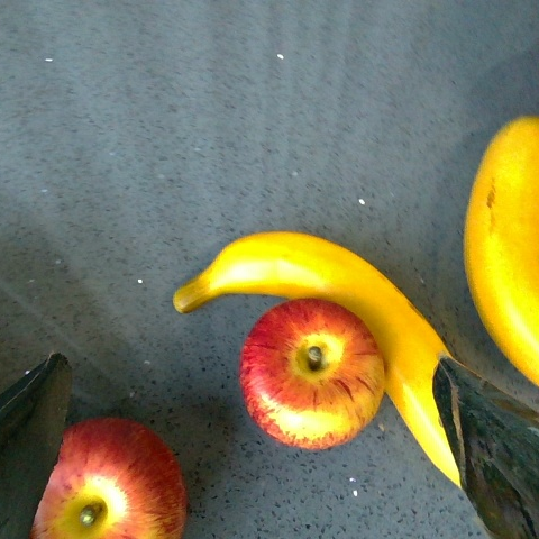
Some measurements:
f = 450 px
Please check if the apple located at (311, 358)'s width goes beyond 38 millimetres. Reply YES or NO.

YES

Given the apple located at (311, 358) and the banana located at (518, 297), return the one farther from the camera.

The banana

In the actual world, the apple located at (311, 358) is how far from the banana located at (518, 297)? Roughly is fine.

About 0.12 metres

